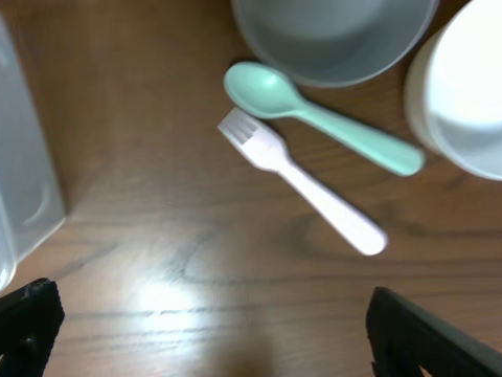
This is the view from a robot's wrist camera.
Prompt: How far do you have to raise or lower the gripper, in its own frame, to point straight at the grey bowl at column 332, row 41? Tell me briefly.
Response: Shift 6.6cm up.

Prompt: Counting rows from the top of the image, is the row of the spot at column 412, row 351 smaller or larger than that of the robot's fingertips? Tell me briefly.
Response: The row number is larger for the spot at column 412, row 351.

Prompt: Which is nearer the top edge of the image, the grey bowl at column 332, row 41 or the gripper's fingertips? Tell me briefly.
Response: The grey bowl at column 332, row 41 is nearer the top of the image than the gripper's fingertips.

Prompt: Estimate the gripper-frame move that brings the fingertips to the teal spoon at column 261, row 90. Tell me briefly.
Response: You'd move 3.6cm right, 3.3cm up and 17.6cm forward.

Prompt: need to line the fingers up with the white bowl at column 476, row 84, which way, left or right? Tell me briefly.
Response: The answer is right.

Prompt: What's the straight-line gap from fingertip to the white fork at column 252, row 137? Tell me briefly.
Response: The white fork is 17.4cm away.

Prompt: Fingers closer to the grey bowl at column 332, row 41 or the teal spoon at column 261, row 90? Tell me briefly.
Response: I'd say the teal spoon.

